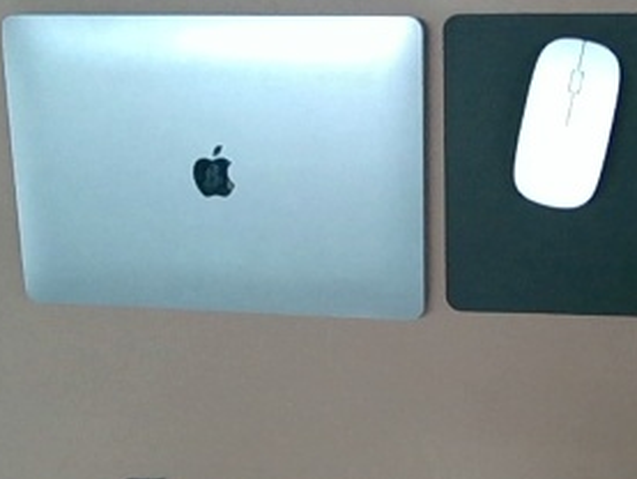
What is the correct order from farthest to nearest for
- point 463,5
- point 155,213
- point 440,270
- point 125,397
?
point 125,397, point 155,213, point 440,270, point 463,5

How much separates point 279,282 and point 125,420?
0.564 ft

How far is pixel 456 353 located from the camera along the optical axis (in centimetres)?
64.2

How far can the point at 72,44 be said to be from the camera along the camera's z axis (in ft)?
2.172

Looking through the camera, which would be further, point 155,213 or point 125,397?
point 125,397

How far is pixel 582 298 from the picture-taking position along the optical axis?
60.6 centimetres

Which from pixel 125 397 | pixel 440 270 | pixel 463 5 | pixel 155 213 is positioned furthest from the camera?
pixel 125 397

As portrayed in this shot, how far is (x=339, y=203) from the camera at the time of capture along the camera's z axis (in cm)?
63.4

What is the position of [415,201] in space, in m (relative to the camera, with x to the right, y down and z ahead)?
(0.068, -0.027, 0.618)

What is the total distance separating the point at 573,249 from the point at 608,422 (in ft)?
0.427

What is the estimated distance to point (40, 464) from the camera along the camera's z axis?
758 millimetres

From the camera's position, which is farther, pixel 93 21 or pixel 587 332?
pixel 93 21

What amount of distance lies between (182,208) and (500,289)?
235 millimetres

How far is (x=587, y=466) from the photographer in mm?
634

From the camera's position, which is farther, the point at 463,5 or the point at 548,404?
the point at 548,404

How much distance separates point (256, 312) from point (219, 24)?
0.207 metres

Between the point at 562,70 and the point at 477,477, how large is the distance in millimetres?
306

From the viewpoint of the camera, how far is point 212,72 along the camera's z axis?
637 millimetres

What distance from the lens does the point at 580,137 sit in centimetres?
56.5

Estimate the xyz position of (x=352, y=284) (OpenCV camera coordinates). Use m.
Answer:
(0.027, 0.032, 0.647)

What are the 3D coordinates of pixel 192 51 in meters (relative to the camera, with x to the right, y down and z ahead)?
(-0.085, -0.130, 0.638)

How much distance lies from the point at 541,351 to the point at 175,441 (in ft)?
0.952

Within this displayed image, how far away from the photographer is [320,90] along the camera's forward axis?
0.618 metres
